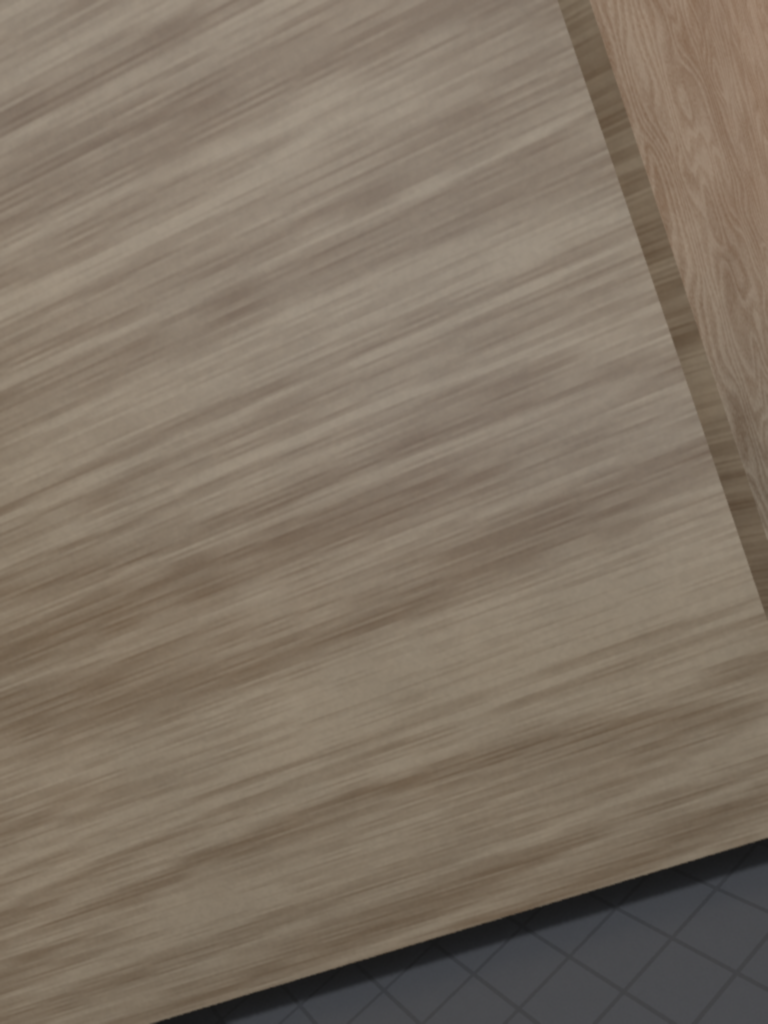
the depth at the surface at (361, 948), in inches? A rough figure will do. Answer: 5 inches.
Let me know whether the surface at (193, 67) is farther from the camera than 7 inches. Yes or no? Answer: No.
Compare the depth of the surface at (762, 82) and the surface at (19, 440); which is closer to the camera? Answer: The surface at (19, 440).
What distance separates the surface at (571, 360) from the camera, in inches? A rough figure will do. Answer: 4 inches.
distance from camera to the surface at (19, 586), in inches? A rough figure will do. Answer: 4 inches.
